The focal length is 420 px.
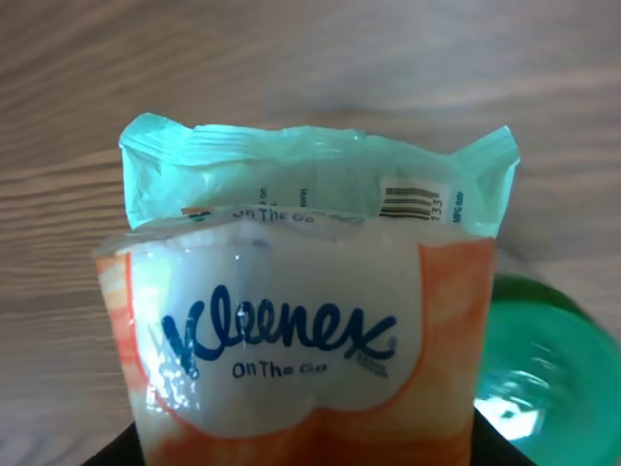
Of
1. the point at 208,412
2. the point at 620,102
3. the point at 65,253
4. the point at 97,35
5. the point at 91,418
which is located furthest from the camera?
the point at 91,418

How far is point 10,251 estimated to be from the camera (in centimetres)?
23.8

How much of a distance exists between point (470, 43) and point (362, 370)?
0.17m

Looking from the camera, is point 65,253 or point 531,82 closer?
point 531,82

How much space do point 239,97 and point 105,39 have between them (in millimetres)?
75

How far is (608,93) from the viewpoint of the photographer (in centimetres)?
17.7

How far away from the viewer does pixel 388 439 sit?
0.06 m

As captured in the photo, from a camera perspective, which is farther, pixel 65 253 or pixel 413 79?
pixel 65 253

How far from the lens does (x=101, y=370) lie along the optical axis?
9.63 inches

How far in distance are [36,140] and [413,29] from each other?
20.0 centimetres

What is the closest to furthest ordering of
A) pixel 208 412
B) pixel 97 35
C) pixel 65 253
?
pixel 208 412 < pixel 97 35 < pixel 65 253

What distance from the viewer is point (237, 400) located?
60mm

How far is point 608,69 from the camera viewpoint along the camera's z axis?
17.5cm

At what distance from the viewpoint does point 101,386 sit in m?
0.25

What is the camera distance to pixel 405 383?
6.1 centimetres

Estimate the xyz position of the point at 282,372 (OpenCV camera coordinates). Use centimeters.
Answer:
(-0.4, 2.0, 6.1)

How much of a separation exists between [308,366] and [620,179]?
186 mm

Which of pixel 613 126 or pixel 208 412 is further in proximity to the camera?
pixel 613 126

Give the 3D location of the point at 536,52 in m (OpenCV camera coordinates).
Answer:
(0.095, -0.076, 0.178)

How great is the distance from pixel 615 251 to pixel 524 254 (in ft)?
0.12

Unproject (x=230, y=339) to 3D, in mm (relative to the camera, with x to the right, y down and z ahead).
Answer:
(-11, 15, 60)

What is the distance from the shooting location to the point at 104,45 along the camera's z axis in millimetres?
206

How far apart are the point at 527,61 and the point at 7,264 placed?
291 mm
